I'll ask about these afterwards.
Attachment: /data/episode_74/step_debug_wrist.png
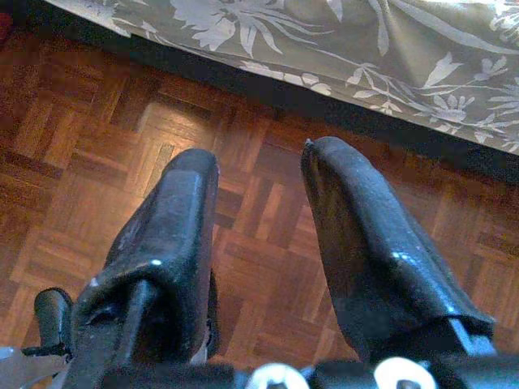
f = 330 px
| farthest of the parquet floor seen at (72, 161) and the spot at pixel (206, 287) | the parquet floor seen at (72, 161) |
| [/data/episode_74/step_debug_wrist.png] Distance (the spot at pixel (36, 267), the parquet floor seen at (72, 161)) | 23.3 cm |
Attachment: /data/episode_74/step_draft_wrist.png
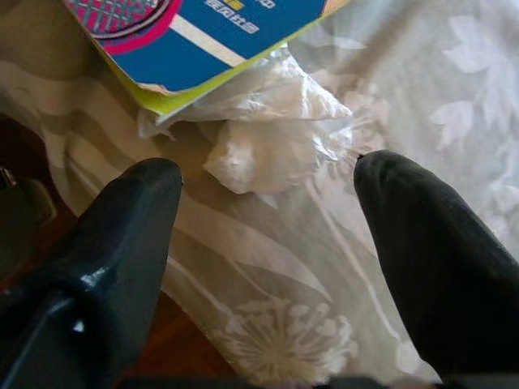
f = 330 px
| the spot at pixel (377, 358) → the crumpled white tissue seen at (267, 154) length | 13.8 cm |
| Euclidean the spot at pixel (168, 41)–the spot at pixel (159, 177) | 4.2 cm |
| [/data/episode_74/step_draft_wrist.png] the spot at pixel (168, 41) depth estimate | 9.6 cm |
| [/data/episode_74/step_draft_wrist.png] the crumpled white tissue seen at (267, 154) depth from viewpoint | 13.3 cm |
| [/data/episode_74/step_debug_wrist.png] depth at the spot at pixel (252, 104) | 71.6 cm |
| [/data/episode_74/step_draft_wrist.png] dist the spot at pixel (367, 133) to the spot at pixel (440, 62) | 6.4 cm |
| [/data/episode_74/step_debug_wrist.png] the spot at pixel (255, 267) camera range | 70.2 cm |
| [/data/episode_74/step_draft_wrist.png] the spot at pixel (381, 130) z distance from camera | 16.3 cm |
